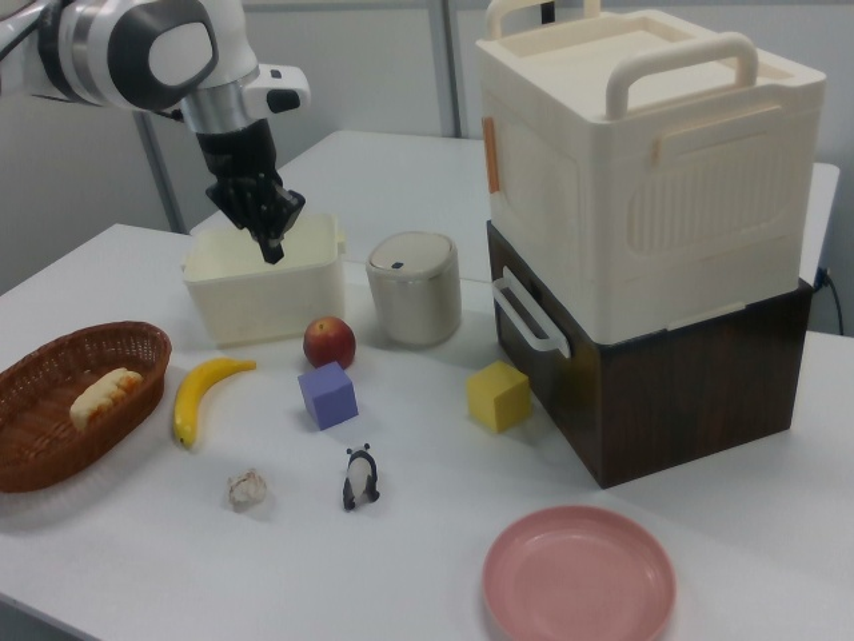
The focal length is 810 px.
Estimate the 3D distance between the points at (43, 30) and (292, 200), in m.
0.279
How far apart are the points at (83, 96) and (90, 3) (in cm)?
8.0
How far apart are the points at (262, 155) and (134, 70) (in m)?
0.184
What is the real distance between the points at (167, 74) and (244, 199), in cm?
21.3
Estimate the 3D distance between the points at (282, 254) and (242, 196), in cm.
8.4
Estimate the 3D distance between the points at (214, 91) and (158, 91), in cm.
8.7
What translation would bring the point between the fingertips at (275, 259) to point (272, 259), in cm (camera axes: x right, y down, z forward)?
0.0, 0.1, -1.4
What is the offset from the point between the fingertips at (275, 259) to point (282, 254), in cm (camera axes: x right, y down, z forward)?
1.0, -0.5, -1.3
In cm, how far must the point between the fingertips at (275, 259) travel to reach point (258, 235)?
3.8
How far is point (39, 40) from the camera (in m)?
0.709
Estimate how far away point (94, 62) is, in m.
0.680
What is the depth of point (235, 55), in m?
0.775
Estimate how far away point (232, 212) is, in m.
0.920
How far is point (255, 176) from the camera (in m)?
0.859
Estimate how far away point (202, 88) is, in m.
0.776
